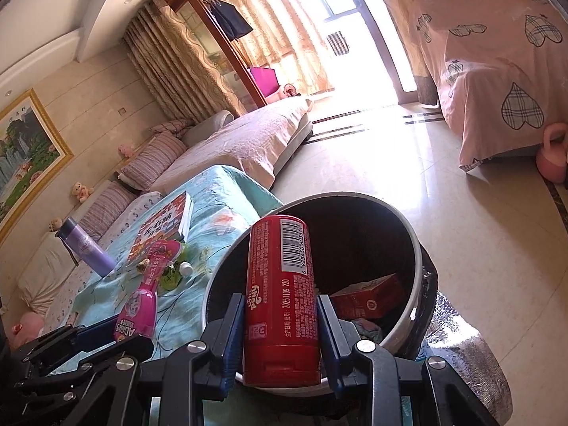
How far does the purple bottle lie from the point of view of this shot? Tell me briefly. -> 496mm or so.
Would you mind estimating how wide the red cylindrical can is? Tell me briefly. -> roughly 32mm
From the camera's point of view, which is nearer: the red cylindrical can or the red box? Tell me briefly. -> The red cylindrical can, by the look of it.
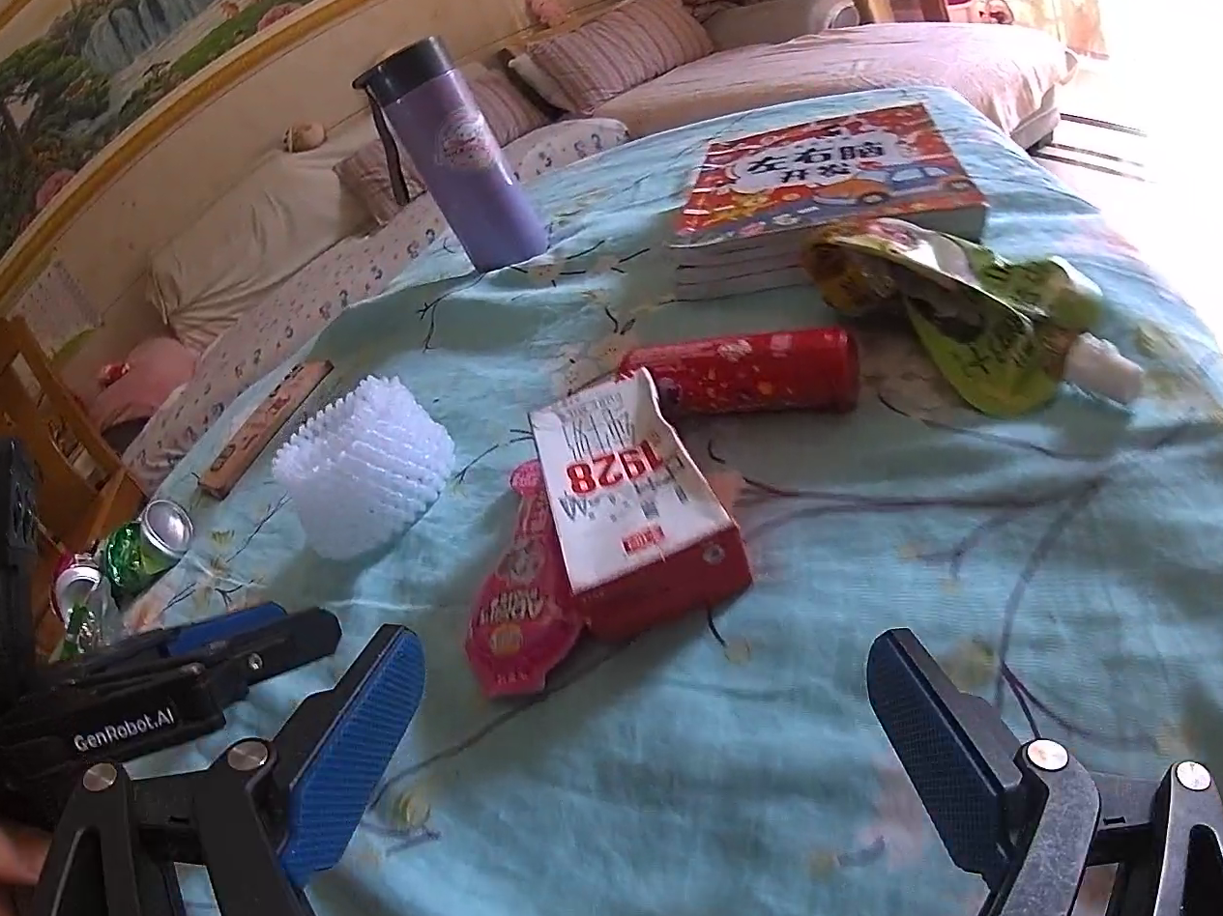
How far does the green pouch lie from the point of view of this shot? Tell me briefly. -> 190mm or so.
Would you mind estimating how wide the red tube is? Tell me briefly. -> roughly 28mm
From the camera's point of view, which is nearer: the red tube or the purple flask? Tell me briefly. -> The red tube, by the look of it.
